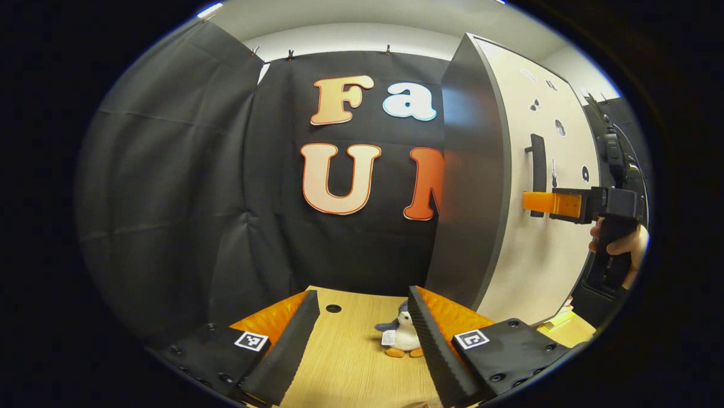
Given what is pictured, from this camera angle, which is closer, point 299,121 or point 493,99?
point 493,99

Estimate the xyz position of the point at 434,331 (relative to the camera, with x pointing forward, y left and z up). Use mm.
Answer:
(79, -39, -79)

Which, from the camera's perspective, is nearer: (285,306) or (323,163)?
(285,306)

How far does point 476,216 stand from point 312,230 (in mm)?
621

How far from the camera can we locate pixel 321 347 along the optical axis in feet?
1.252

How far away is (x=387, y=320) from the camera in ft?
1.814

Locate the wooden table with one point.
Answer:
[344,371]

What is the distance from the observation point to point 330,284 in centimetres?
79.1

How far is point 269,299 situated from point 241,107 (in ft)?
3.277

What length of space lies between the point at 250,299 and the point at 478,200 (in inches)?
35.99

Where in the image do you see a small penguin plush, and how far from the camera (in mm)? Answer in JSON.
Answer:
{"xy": [401, 335], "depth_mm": 366}

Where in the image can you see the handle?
[537,171]

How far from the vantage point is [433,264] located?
1.915 feet

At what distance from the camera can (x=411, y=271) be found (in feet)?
2.441

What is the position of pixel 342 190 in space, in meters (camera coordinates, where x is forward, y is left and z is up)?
(0.752, 0.076, 0.058)

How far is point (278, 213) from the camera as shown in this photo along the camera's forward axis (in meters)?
0.807

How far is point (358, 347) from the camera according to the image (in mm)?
402

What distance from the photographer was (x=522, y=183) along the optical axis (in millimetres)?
229

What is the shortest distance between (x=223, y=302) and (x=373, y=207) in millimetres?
752

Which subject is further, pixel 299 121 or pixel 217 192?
pixel 299 121
